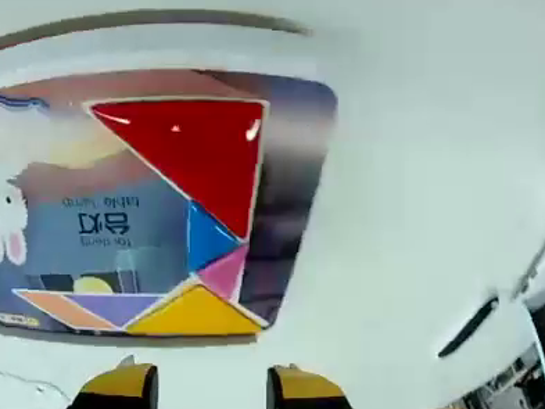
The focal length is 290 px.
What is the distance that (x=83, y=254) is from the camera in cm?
11.1

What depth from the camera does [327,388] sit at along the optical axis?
82mm

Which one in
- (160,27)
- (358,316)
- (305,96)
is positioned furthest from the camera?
(358,316)

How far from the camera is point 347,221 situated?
0.16m

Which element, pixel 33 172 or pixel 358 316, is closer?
pixel 33 172

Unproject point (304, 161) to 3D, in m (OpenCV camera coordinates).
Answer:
(0.013, -0.017, 0.116)

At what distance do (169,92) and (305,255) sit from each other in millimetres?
114

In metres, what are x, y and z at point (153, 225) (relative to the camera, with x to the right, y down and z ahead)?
(-0.049, 0.008, 0.114)

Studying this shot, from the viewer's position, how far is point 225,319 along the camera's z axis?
15.6 centimetres

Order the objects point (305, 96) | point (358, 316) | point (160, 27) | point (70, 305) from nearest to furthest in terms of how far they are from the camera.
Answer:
point (160, 27) < point (305, 96) < point (70, 305) < point (358, 316)

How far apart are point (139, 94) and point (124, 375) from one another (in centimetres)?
9.7

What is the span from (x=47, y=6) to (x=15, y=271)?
0.431ft

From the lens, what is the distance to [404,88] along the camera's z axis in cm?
12.4

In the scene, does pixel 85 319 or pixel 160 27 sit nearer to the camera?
pixel 160 27

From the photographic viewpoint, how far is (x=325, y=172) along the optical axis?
0.14 m

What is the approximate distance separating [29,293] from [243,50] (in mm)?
159

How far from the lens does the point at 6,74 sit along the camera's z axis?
6.3 cm

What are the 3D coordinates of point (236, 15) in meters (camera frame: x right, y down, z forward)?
(-0.010, -0.073, 0.096)

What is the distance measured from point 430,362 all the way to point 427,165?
0.34 meters

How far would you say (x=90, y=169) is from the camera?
0.308ft

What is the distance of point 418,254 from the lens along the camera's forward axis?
0.19 meters

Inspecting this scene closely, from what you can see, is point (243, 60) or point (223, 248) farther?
point (223, 248)

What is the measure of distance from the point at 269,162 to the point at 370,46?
0.235 ft
